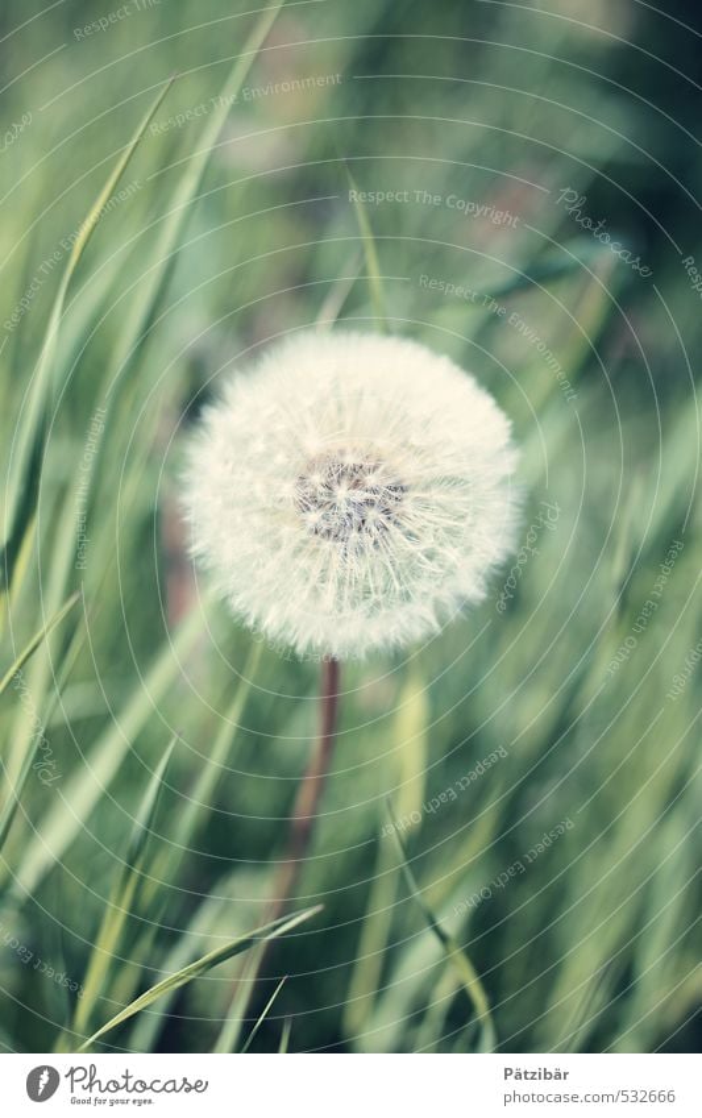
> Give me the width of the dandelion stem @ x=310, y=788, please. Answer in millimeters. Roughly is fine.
approx. 3 millimeters
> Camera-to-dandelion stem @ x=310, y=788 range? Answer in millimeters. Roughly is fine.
approx. 182 millimeters
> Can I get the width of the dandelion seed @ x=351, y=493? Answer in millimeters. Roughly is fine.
approx. 44 millimeters
